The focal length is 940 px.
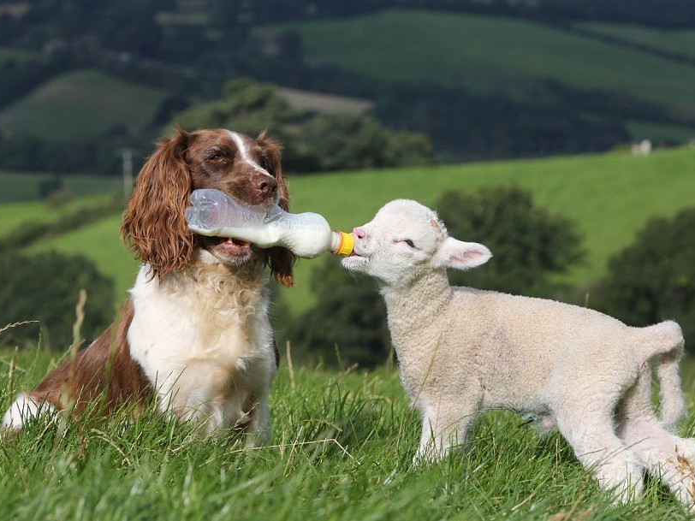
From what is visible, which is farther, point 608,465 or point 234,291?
point 234,291

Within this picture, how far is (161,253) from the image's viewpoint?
502cm

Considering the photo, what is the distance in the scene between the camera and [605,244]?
7104cm

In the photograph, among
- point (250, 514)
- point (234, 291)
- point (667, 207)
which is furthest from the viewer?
point (667, 207)

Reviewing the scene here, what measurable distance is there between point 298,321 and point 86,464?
56.0 metres

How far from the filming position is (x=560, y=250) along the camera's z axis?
6639cm

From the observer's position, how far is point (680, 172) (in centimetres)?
7902

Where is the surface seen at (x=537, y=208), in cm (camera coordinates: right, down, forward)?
(1466, -404, 7245)

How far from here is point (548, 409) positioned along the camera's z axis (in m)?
4.35

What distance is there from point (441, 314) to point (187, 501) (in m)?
2.01

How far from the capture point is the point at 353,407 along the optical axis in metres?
4.95

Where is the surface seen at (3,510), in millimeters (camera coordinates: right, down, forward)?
(-1047, 761, 2846)

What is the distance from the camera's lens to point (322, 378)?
721cm

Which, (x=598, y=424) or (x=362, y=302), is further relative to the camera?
(x=362, y=302)

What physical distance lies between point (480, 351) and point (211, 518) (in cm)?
196

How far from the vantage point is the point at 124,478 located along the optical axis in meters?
3.15

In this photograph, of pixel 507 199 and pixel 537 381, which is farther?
pixel 507 199

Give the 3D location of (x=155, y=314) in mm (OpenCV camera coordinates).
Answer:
(-1026, 288, 4991)

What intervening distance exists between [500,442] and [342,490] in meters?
1.40

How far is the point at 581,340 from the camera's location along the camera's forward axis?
421cm

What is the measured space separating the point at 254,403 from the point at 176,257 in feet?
2.93

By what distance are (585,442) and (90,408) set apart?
2.17m

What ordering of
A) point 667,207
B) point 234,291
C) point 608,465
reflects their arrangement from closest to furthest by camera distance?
point 608,465 < point 234,291 < point 667,207
